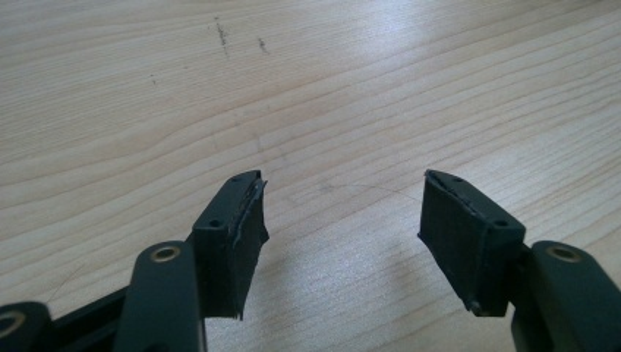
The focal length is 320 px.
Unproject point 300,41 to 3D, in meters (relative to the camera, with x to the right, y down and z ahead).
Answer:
(-0.006, -0.079, 0.187)

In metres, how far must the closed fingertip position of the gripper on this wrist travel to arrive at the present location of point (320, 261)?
0.027

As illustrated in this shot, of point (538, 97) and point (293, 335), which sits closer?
point (293, 335)

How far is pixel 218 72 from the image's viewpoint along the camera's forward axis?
0.177 m

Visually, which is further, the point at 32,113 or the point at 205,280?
the point at 32,113

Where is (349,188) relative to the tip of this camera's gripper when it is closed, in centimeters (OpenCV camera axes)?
(0.7, -0.2, 2.3)

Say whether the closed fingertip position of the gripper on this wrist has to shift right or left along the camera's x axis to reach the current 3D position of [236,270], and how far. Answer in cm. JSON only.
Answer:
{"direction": "left", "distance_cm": 2.7}

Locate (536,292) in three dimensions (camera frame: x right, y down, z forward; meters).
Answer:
(0.043, 0.022, 0.061)

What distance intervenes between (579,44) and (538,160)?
0.089m

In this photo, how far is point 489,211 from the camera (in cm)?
7.4

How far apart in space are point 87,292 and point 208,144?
0.252 feet

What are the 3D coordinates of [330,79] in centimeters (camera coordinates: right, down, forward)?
(1.0, -5.1, 17.0)

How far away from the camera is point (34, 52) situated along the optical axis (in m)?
0.193

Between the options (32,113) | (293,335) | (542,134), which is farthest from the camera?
(32,113)

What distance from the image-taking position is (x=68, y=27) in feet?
0.669

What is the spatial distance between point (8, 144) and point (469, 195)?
8.17 inches

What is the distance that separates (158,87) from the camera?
173 mm

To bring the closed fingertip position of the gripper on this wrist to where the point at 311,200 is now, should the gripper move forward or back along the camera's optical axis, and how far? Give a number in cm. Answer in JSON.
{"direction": "forward", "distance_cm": 2.1}

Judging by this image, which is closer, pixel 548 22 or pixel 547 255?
pixel 547 255

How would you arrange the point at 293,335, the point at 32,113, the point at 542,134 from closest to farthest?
the point at 293,335
the point at 542,134
the point at 32,113

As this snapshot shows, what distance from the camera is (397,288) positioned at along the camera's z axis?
0.115 meters

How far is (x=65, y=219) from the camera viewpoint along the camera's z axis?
0.136m

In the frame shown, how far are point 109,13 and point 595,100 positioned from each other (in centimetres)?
28.8

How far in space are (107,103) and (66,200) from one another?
5.7cm

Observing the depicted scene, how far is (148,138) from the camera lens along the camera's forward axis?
0.510 ft

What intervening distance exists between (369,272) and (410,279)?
0.015 metres

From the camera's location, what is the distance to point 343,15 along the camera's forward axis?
7.77 inches
